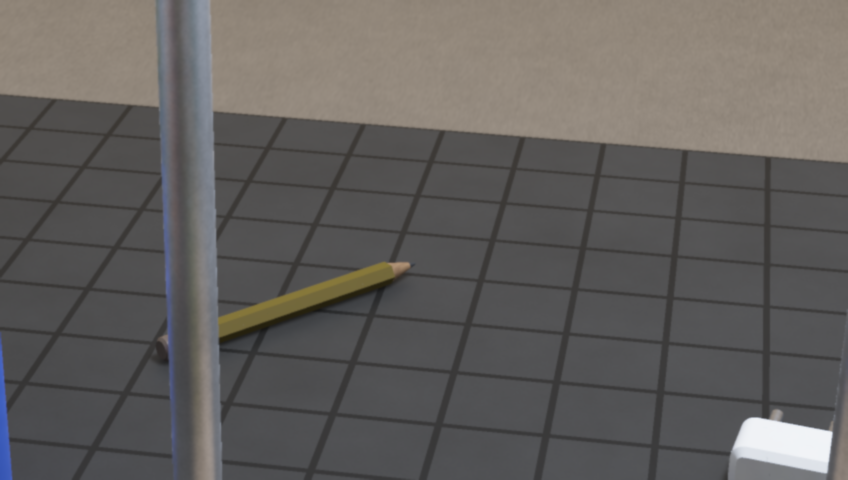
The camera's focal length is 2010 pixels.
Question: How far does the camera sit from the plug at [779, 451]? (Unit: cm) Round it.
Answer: 61

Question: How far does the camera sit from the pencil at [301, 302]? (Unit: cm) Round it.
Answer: 72

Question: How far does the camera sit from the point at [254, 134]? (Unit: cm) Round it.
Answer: 87

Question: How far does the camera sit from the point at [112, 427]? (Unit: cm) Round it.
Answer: 65

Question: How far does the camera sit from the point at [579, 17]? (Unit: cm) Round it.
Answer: 287

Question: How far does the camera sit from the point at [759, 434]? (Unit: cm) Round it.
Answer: 62

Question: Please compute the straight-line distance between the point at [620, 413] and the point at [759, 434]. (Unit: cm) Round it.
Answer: 6

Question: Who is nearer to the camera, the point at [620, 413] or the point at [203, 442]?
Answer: point at [203, 442]

